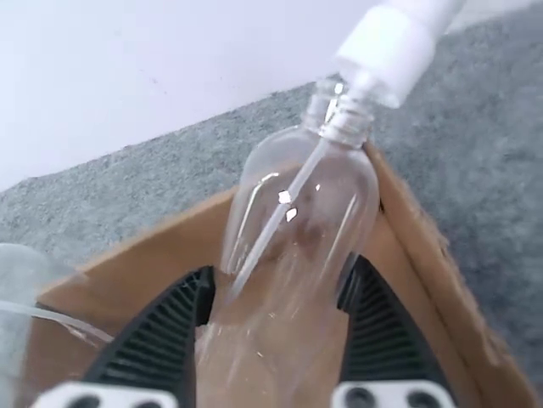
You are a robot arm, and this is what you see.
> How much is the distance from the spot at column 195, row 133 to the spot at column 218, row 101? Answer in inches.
about 1.5 in
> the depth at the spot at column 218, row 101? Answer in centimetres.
about 30.0 cm
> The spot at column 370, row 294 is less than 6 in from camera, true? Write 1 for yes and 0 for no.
1
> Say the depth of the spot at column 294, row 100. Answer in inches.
about 11.4 in
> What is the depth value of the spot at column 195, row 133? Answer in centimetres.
about 32.5 cm
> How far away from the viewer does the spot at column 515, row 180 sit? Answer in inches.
about 7.3 in
